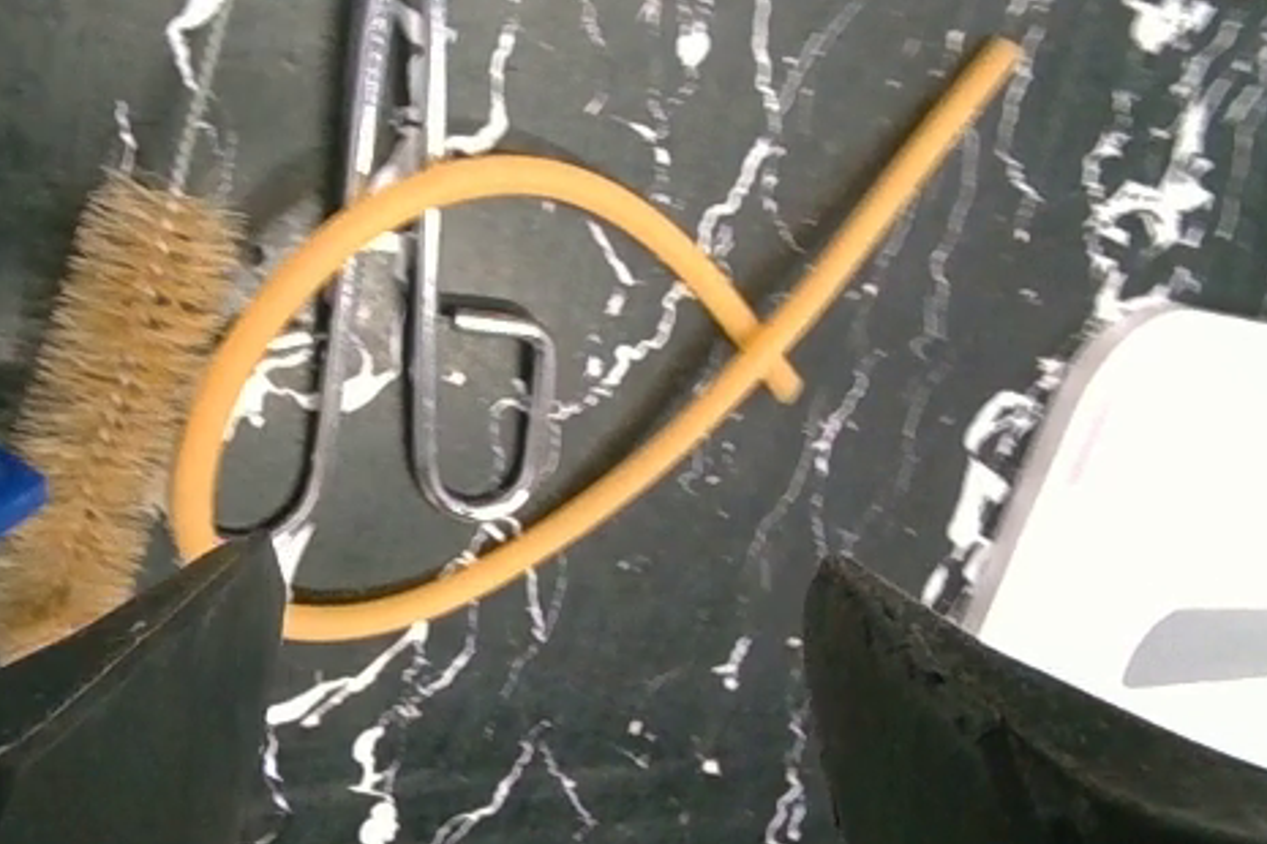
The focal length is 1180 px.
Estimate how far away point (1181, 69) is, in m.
0.298
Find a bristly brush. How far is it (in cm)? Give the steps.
Position in the image: (151, 270)
Edge pixels: (98, 185), (238, 229)
Apparent size = sqrt((238 - 98)^2 + (229 - 185)^2) = 147 px
Physical size ≈ 2.3 cm
Distance = focal length * physical size / apparent size = 1180 * 2.3 / 147 = 18.5 cm
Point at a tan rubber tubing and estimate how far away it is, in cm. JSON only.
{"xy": [489, 175], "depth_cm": 21.4}
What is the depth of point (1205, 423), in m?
0.342
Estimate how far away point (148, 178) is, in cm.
20.0
